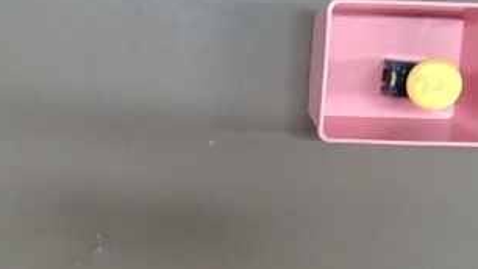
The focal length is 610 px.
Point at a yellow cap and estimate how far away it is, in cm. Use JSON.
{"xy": [433, 80], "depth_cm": 44.2}
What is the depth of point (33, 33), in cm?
52.3
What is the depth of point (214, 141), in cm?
53.7
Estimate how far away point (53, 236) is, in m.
0.555
